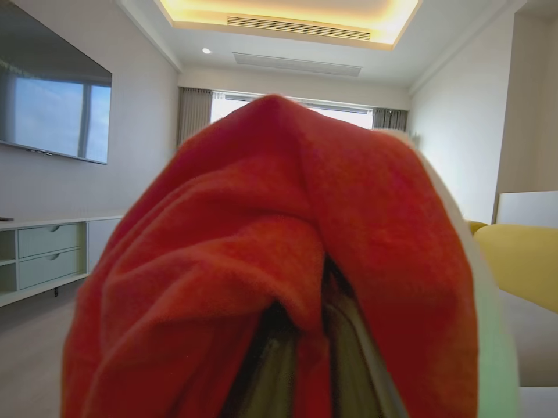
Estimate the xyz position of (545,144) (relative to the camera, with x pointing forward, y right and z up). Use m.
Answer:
(1.674, 1.746, 0.428)

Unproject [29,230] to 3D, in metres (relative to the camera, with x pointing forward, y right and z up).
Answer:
(1.402, -1.130, -0.099)

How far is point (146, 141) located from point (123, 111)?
404 mm

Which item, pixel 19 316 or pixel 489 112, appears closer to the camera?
pixel 19 316

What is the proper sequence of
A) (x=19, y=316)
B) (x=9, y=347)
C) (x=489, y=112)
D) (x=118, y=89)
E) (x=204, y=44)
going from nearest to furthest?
(x=9, y=347) < (x=19, y=316) < (x=489, y=112) < (x=118, y=89) < (x=204, y=44)

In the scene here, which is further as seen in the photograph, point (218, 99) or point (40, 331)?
point (218, 99)

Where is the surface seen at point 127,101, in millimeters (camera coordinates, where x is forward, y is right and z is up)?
(2604, -1297, 926)

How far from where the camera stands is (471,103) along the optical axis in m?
2.127

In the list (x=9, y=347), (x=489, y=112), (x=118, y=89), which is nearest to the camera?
(x=9, y=347)

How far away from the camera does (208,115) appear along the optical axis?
3540mm

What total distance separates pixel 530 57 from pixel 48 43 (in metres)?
3.023

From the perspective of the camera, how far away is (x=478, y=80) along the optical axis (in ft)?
6.804

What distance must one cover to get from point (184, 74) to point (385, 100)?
245.4 centimetres

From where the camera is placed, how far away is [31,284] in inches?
56.44

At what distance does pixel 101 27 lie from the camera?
2.261m

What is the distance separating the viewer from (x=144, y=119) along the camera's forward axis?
2.890m

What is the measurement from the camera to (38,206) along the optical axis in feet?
5.994

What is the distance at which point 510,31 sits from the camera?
177.7 cm

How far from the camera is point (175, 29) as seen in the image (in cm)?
303.7

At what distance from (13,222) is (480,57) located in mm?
3108

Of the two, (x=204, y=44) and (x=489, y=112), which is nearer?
(x=489, y=112)

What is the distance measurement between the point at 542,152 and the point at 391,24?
1.949 m

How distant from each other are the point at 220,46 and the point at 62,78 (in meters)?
1.839
